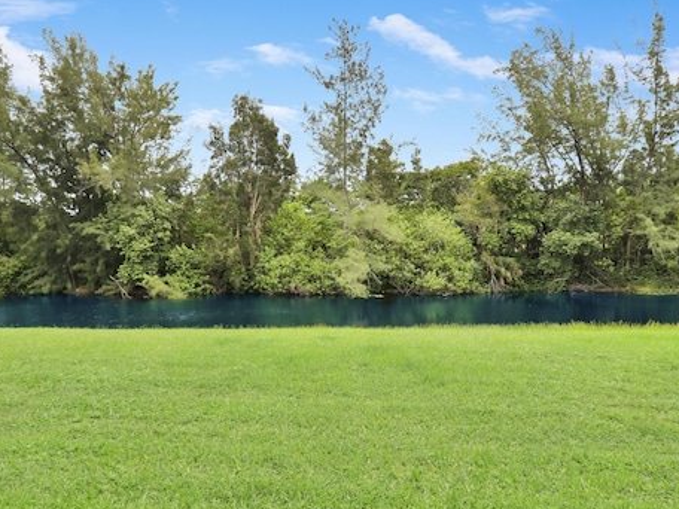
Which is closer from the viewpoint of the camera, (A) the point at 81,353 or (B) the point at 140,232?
(A) the point at 81,353

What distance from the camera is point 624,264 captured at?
27.0m

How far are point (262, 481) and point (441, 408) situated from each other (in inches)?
75.9

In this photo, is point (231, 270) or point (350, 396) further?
point (231, 270)

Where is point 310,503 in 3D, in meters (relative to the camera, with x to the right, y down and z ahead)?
(-0.18, 1.56, 3.18)

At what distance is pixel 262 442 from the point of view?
398 centimetres

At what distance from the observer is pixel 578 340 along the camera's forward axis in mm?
7313

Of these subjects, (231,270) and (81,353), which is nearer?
(81,353)

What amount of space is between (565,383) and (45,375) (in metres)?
5.50

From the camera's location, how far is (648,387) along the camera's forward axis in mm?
5229

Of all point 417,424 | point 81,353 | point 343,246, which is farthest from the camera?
point 343,246

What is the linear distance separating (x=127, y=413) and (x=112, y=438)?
1.65 ft

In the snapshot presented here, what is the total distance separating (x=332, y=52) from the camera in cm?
2402

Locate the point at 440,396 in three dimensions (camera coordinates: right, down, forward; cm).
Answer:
(97, 137, 496)

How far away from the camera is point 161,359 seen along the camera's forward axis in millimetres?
6056

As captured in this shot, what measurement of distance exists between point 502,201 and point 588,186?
4.83 metres

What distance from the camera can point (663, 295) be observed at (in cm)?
2439

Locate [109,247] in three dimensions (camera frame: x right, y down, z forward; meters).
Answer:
(-11.01, -0.32, 24.19)

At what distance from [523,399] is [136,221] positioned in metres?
22.9

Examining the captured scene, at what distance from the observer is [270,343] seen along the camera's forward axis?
7068 mm

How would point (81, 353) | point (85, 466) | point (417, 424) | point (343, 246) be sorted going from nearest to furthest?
point (85, 466), point (417, 424), point (81, 353), point (343, 246)

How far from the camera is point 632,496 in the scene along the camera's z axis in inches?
130

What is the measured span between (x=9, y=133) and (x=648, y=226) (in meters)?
31.7
